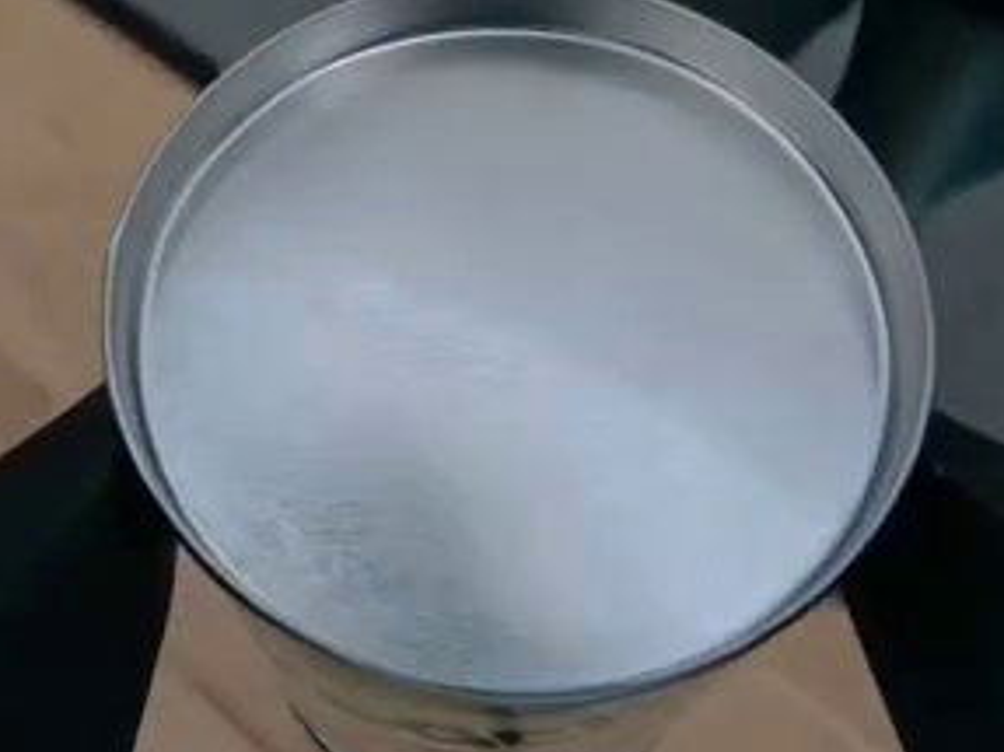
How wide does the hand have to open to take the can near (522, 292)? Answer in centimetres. about 6.6 cm
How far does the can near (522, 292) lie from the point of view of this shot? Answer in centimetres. about 9.7 cm
